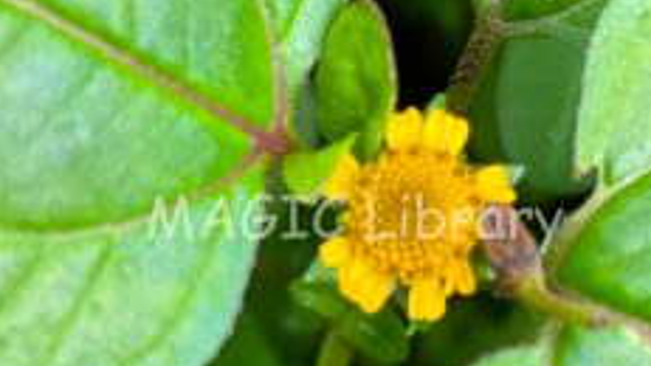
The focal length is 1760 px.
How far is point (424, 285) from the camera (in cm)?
12.2
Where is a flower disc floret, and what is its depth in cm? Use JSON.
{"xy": [412, 215], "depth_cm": 12.0}
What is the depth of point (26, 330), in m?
0.108
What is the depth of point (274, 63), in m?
0.121
